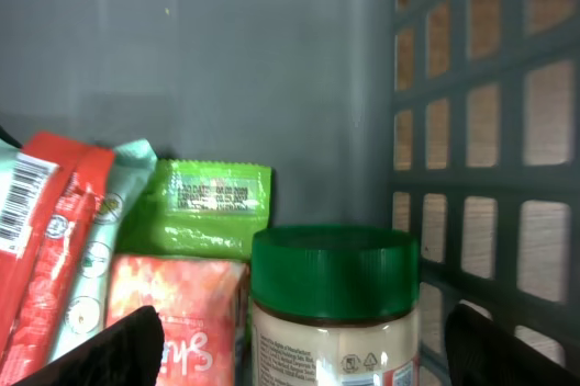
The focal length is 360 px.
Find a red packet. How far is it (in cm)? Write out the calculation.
Position in the image: (45, 299)
Edges: (35, 265), (72, 277)
Span in pixels = sqrt((72 - 35)^2 + (277 - 265)^2) = 39 px
Physical span: about 1.3 cm
Distance = focal length * physical span / span in pixels = 360 * 1.3 / 39 = 12.0 cm
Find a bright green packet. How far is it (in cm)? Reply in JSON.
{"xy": [197, 217], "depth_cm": 15.7}
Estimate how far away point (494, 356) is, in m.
0.07
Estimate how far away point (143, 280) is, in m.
0.14
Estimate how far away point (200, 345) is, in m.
0.14
